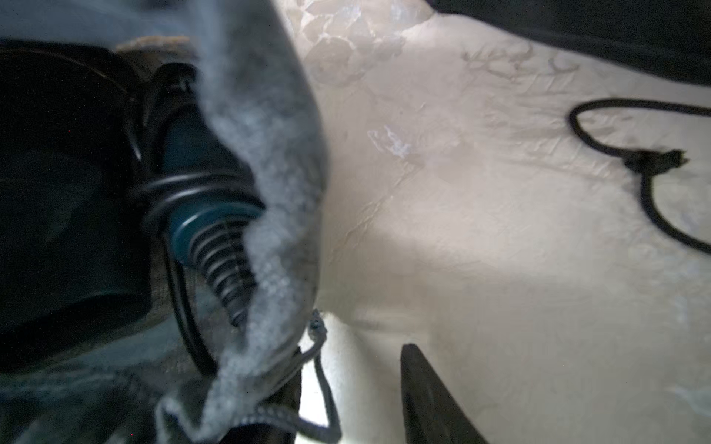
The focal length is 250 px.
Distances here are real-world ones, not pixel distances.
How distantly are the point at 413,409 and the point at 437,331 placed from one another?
3.9 cm

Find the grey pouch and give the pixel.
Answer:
(269, 154)

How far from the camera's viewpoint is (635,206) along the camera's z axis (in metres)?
0.107

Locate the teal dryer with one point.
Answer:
(199, 226)

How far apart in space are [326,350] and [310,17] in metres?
0.195

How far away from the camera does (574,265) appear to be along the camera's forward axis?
108 millimetres

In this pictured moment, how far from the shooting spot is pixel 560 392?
0.331ft

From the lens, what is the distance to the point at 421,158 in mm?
132

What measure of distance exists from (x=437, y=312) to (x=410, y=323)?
0.53 inches

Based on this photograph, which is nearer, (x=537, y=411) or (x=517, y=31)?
(x=537, y=411)

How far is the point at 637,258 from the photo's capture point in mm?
104

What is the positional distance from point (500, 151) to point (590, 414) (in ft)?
0.355

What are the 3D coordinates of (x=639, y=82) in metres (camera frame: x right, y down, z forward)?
(0.133, -0.059, 0.115)

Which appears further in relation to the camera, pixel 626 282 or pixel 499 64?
pixel 499 64

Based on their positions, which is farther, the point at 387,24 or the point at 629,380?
the point at 387,24

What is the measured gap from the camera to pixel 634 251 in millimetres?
104

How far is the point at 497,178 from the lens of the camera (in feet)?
0.399

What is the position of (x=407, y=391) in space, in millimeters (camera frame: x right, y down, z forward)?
(20, 58, 89)

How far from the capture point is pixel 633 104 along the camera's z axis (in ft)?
0.370
